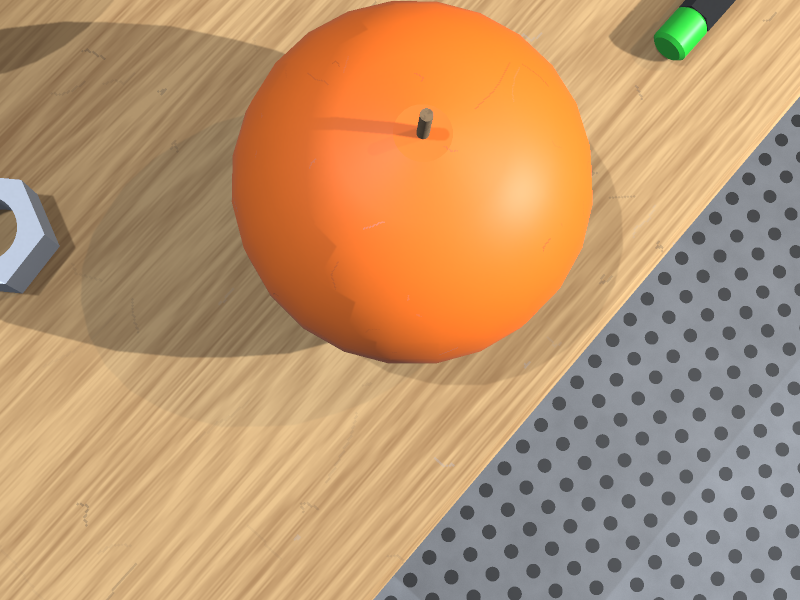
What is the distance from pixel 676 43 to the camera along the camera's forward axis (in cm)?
27.2

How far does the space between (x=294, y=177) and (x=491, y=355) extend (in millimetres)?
85

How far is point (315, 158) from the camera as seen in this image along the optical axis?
20.2 cm

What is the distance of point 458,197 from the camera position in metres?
0.199

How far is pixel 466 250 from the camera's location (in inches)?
7.92

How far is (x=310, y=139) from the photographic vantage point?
20.2 centimetres

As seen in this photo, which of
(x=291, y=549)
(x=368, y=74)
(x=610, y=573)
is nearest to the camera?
(x=368, y=74)

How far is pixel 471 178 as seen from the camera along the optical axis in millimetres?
199

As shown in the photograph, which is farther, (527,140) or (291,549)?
(291,549)

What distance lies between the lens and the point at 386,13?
21.4 cm

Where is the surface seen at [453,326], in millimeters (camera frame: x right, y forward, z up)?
(11, 212, -5)

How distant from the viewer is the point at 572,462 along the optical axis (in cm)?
97.9

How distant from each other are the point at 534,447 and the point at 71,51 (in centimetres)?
76.3

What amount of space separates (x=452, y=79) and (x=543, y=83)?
21 millimetres

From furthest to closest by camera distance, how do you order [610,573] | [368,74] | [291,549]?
[610,573] → [291,549] → [368,74]

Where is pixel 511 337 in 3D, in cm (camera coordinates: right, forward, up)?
(2.8, 26.7, -1.0)

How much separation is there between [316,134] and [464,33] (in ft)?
0.120

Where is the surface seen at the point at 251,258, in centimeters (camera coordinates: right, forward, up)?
(-3.2, 22.4, 0.9)

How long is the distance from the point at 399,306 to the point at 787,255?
89.8 cm

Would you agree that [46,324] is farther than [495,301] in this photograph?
Yes

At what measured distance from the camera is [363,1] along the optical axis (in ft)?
0.920

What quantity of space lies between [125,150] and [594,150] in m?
0.122

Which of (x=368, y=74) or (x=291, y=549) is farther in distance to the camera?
(x=291, y=549)
